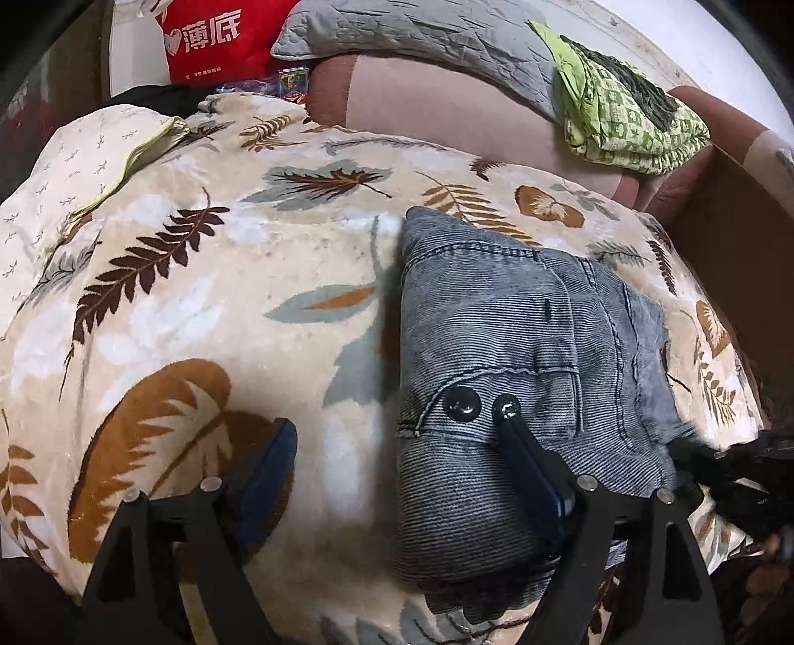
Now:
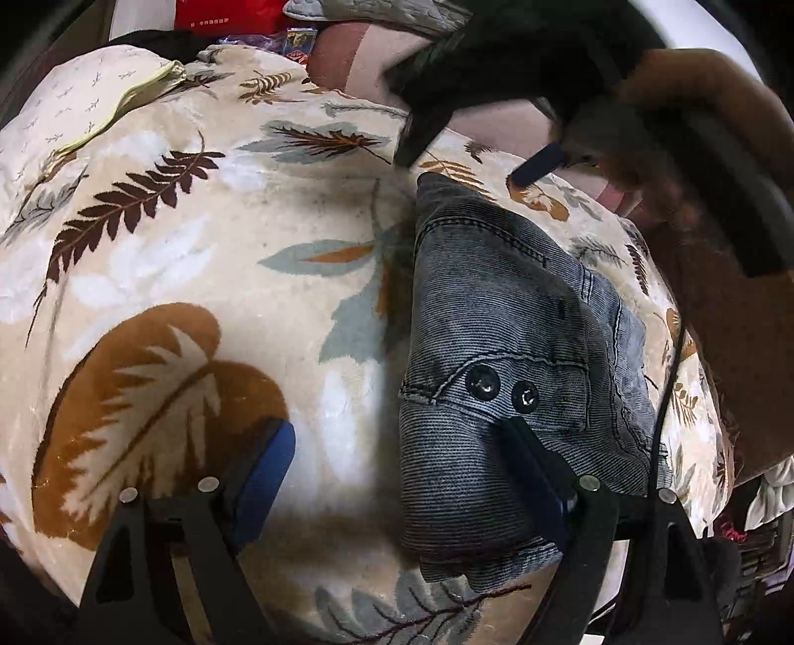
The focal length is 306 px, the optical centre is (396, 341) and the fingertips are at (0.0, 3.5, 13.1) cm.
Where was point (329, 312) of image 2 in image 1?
[332, 358]
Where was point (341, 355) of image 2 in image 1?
[343, 400]
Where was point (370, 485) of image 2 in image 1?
[372, 522]
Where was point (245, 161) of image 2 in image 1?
[248, 213]
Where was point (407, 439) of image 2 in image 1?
[399, 475]
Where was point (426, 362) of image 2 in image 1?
[408, 397]
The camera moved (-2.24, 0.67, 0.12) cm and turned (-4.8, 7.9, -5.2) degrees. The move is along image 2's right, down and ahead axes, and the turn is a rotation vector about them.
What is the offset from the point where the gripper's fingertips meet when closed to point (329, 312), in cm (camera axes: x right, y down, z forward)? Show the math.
In image 1: (332, 358)
Lens distortion: small
Without the rotation = (332, 358) rotated by (4.8, -7.9, 5.2) degrees = (286, 324)
Disparity in x = 286 - 329 = -43 px
Pixels from centre = 286 - 396 = -110 px
Depth = (focal length * move right - pixels from centre * move ahead) / disparity = (306 * (-2.24) - (-110) * 0.12) / (-43) = (-685.44 - (-13.2)) / (-43) = -672.24 / (-43) = 15.6 cm
Right of the camera = (x - centre x) * depth / focal length = (329 - 396) * 15.6 / 306 = -3.4 cm
Down from the camera = (y - centre y) * depth / focal length = (312 - 341) * 15.6 / 306 = -1.5 cm
Offset = (right, down, depth) - fingertips = (-3.4, -1.5, 15.6) - (0.0, 3.5, 13.1) = (-3.4, -5.0, 2.5) cm
Between the fingers? no
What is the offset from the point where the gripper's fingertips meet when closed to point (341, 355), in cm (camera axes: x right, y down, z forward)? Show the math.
In image 1: (343, 400)
Lens distortion: small
Without the rotation = (343, 400) rotated by (4.8, -7.9, 5.2) degrees = (295, 368)
Disparity in x = 295 - 341 = -46 px
Pixels from centre = 295 - 396 = -101 px
Depth = (focal length * move right - pixels from centre * move ahead) / disparity = (306 * (-2.24) - (-101) * 0.12) / (-46) = (-685.44 - (-12.12)) / (-46) = -673.32 / (-46) = 14.6 cm
Right of the camera = (x - centre x) * depth / focal length = (341 - 396) * 14.6 / 306 = -2.6 cm
Down from the camera = (y - centre y) * depth / focal length = (355 - 341) * 14.6 / 306 = 0.7 cm
Offset = (right, down, depth) - fingertips = (-2.6, 0.7, 14.6) - (0.0, 3.5, 13.1) = (-2.6, -2.8, 1.5) cm
Between the fingers? no
